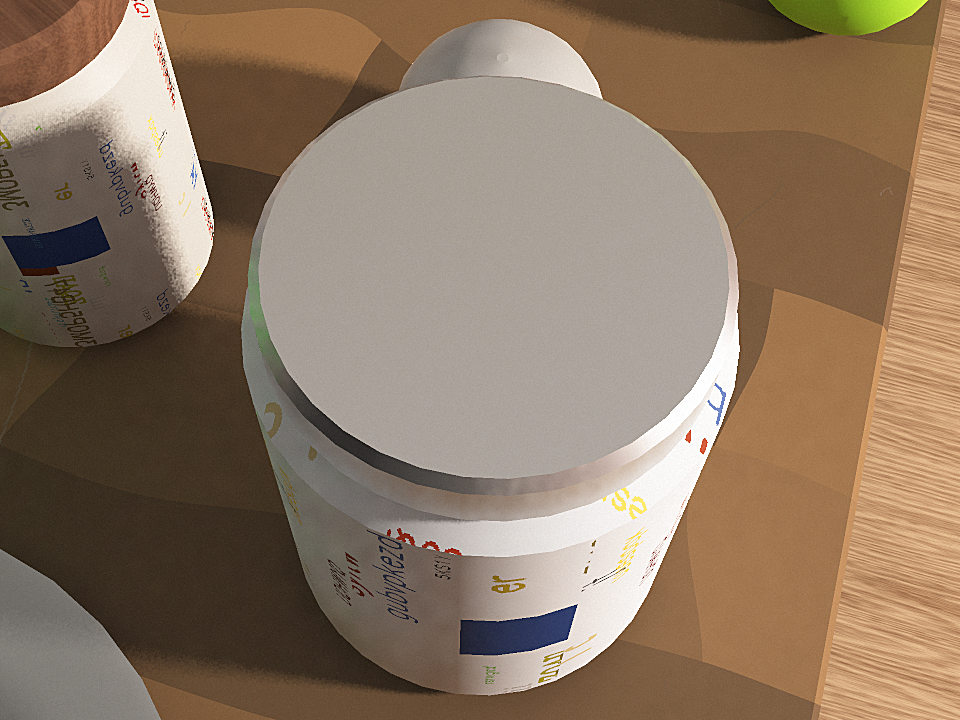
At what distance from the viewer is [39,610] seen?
0.299 meters

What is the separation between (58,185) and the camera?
0.282 m

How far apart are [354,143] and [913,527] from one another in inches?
34.26

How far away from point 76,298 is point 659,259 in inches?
6.37

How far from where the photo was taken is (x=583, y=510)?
8.53 inches

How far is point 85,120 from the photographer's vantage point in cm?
27.1

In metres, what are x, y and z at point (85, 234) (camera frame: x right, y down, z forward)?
(-0.090, -0.029, 0.299)

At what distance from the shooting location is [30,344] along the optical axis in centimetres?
34.7

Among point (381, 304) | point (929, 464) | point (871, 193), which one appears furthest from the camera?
point (929, 464)

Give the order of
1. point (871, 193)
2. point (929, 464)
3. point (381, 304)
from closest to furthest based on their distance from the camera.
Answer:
point (381, 304) < point (871, 193) < point (929, 464)

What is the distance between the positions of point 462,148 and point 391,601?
0.087 m

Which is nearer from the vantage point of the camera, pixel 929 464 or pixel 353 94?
pixel 353 94

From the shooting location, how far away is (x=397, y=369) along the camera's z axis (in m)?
0.210

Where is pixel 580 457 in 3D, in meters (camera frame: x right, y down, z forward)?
(0.016, 0.015, 0.203)

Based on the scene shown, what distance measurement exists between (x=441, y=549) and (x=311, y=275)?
0.050 metres

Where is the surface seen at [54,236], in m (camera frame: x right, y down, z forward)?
(-0.096, -0.028, 0.296)

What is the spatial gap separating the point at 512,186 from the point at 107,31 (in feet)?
0.318

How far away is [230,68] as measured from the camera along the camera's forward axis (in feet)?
1.283

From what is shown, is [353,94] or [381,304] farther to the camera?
[353,94]

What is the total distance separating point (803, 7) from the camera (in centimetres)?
37.7

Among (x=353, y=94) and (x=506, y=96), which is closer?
(x=506, y=96)

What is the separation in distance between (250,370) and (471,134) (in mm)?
57

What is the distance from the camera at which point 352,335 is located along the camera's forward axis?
21.3 cm
